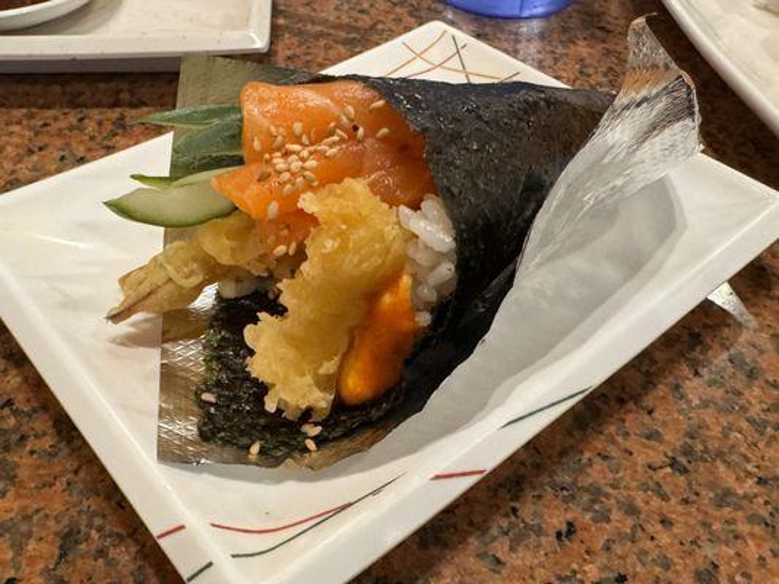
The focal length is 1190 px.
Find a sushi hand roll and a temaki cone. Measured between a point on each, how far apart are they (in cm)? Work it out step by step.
Sushi hand roll: at (344, 243), depth: about 25.9 cm
Temaki cone: at (488, 232), depth: about 27.3 cm
Difference in the image plane: about 3.3 cm
Depth difference = 27.3 - 25.9 = 1.4 cm
Total distance = sqrt(difference in the image plane^2 + depth difference^2) = sqrt(3.3^2 + 1.4^2) = 3.6 cm
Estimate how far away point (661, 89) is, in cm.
29.0
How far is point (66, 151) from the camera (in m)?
0.377
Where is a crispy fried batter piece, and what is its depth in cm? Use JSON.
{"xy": [196, 267], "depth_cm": 28.9}
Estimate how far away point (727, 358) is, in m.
0.307
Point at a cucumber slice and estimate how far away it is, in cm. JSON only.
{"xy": [173, 205], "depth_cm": 28.1}
